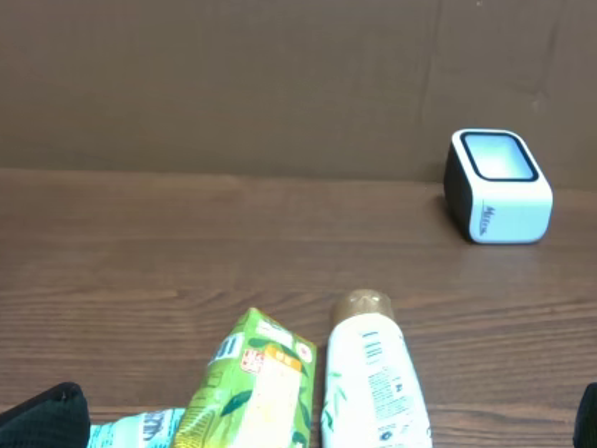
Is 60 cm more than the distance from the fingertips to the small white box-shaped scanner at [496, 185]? yes
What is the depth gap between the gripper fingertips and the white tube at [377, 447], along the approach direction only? 9.6 cm
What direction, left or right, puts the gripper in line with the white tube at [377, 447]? right
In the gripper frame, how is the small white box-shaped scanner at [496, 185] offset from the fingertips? right 17.8 cm; down 8.3 cm; forward 38.8 cm
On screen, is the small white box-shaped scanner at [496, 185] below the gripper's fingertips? no
